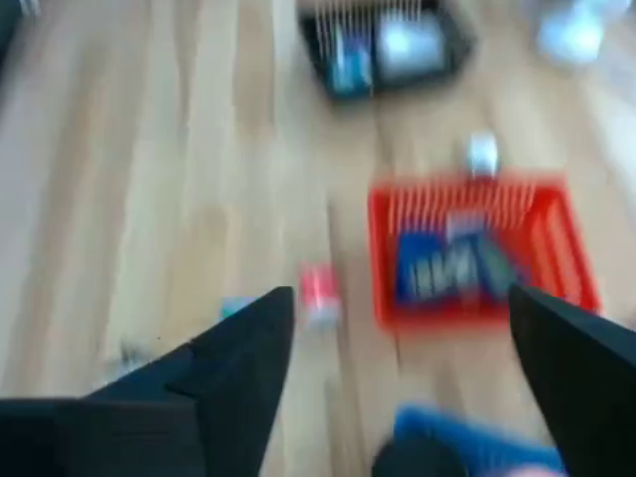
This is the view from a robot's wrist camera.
So is the blue basket @ (492, 452) closer to the fingertips, or the red basket @ (524, 203)?
Answer:
the blue basket
